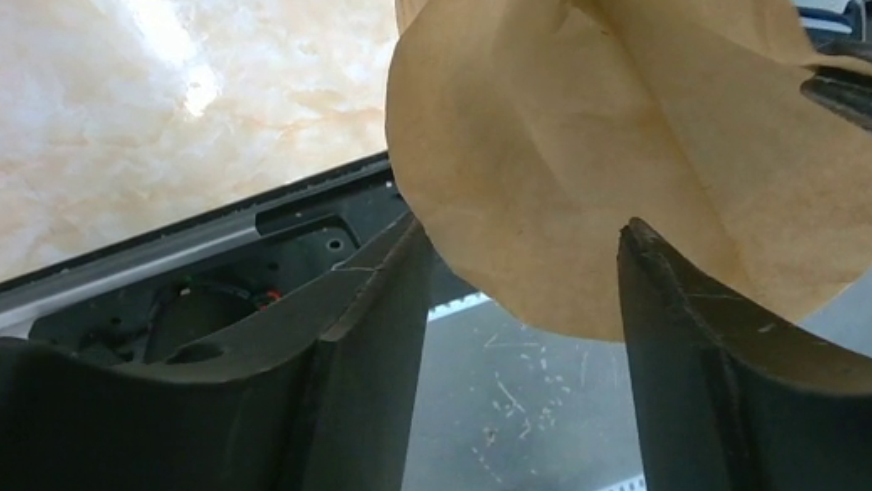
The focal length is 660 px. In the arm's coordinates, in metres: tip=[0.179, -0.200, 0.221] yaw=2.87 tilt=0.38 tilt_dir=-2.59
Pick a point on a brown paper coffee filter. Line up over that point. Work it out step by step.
Brown paper coffee filter: pixel (600, 69)
Going straight down, the gripper lands at: (521, 235)
Offset right in the image ≈ 0.029 m
Offset up in the image ≈ 0.023 m
Image right, in the arm's axes = (cos(yaw), sin(yaw)) = (cos(2.87), sin(2.87)) = (-0.963, 0.268)
Image up, in the arm's axes = (-sin(yaw), cos(yaw)) = (-0.268, -0.963)
Move = offset right × image right + offset up × image up = 0.029 × (-0.963, 0.268) + 0.023 × (-0.268, -0.963) = (-0.034, -0.014) m
Goal = tip + move = (0.179, -0.200) + (-0.034, -0.014) = (0.145, -0.214) m
Length of the move = √((-0.034)² + (-0.014)²) = 0.037 m
Lined up before moving (within 0.02 m)? 0.037 ≥ 0.02, so no
